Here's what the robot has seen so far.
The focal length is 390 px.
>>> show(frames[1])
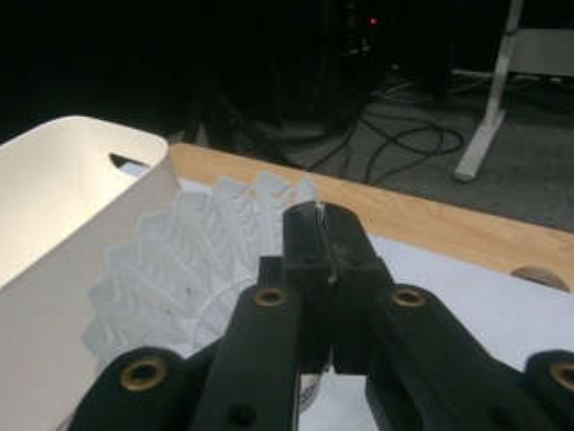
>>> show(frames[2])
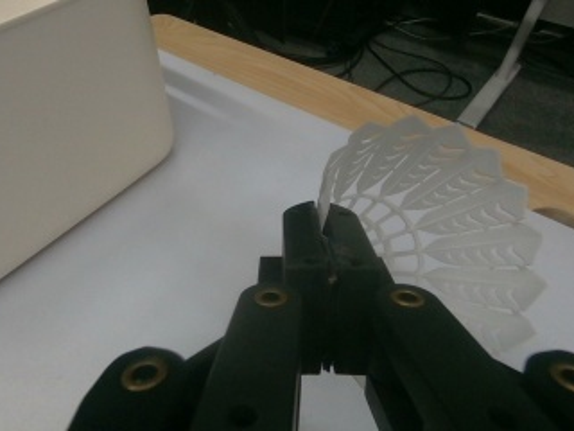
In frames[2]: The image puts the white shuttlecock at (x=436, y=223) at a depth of 0.16 m.
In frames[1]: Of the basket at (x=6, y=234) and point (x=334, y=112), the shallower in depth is the basket at (x=6, y=234).
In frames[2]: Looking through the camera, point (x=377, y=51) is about 1.63 m away.
